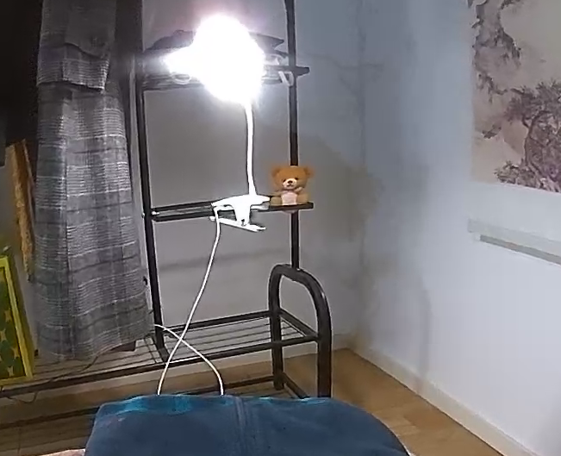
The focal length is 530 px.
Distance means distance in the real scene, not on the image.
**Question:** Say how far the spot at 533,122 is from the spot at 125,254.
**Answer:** 0.860m.

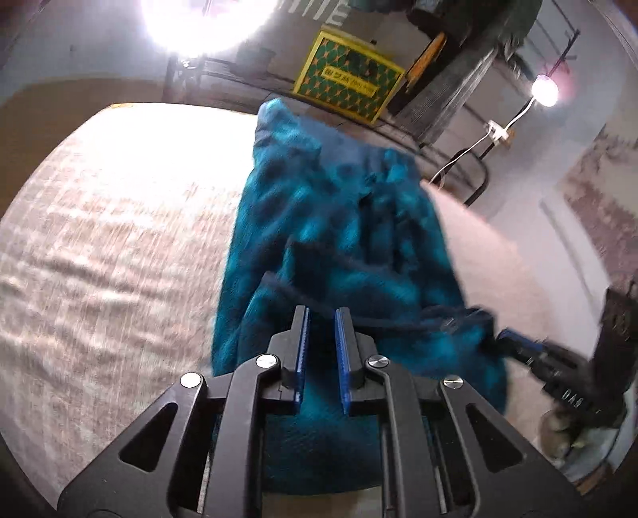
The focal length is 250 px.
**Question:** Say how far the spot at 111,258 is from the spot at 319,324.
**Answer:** 0.181m.

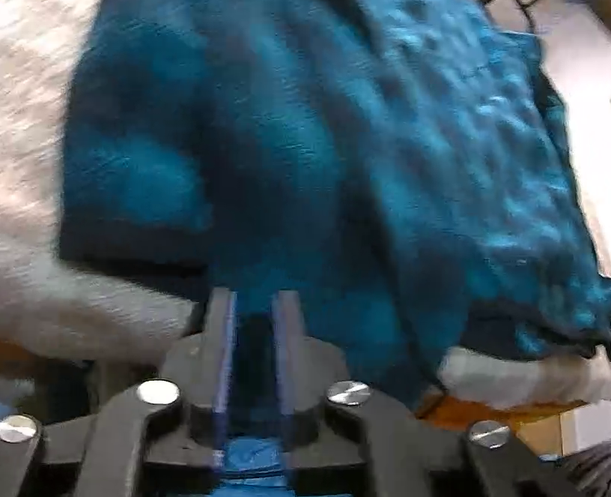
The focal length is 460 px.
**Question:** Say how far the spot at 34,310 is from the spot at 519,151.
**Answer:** 0.393m.

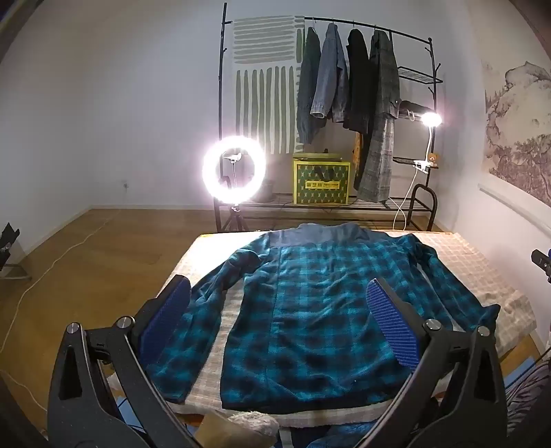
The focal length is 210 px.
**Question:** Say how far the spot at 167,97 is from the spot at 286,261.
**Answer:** 1.785m.

